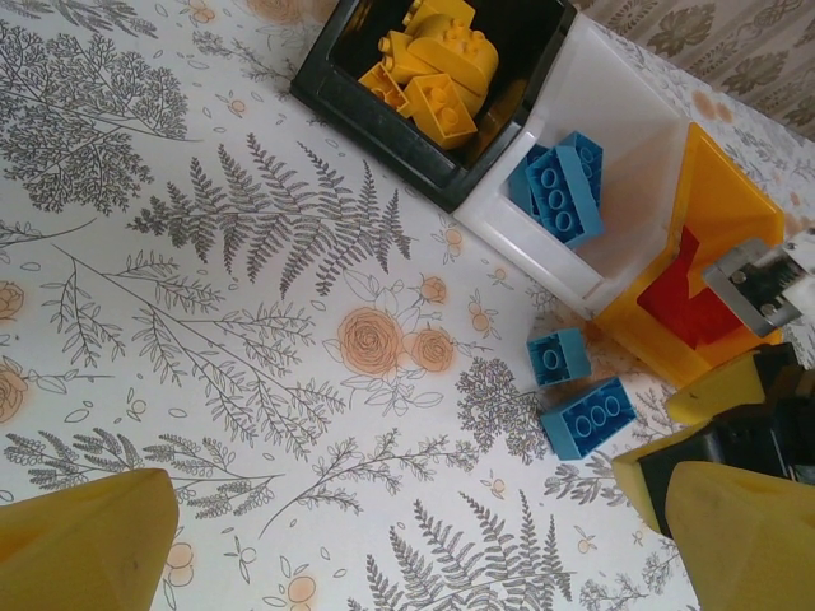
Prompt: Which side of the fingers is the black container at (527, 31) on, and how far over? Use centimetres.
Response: 8.4cm right

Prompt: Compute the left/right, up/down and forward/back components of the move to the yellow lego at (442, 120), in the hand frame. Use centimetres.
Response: 1.8cm right; 3.9cm up; 28.7cm forward

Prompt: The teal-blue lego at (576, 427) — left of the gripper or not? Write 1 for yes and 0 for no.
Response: 0

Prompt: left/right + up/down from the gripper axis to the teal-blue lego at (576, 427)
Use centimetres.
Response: 10.1cm right; 13.2cm down

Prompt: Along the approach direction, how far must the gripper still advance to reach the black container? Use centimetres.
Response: 35.4cm

